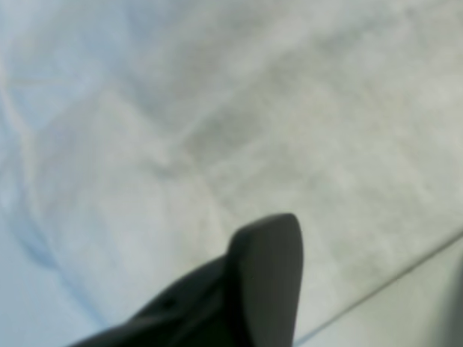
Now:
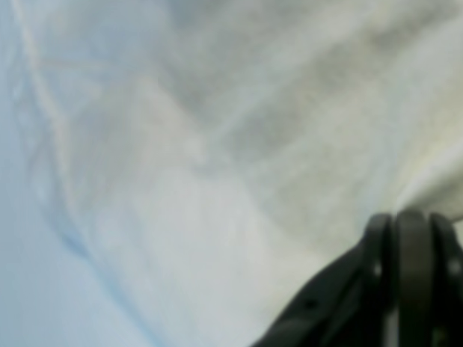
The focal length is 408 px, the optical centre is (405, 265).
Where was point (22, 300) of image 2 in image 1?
out of view
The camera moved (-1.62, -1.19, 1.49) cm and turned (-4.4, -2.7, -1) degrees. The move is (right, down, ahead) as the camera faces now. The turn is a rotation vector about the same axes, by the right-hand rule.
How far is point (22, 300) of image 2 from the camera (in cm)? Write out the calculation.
Match in image 1: out of view, so can't triangulate
Depth ≈ 16.5 cm
